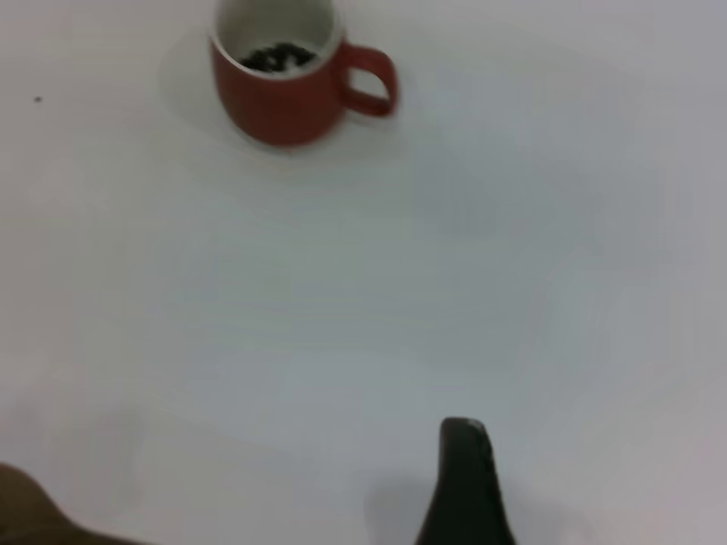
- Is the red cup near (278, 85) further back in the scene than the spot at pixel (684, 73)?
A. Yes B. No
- B
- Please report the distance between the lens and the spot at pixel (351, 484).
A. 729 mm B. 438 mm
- B
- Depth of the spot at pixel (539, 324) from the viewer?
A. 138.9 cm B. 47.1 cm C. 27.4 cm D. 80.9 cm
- B
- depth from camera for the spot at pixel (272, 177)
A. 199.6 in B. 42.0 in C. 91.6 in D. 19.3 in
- D
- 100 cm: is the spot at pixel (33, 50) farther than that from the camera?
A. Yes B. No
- B
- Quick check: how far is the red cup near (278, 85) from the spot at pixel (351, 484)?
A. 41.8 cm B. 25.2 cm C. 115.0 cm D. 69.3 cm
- B
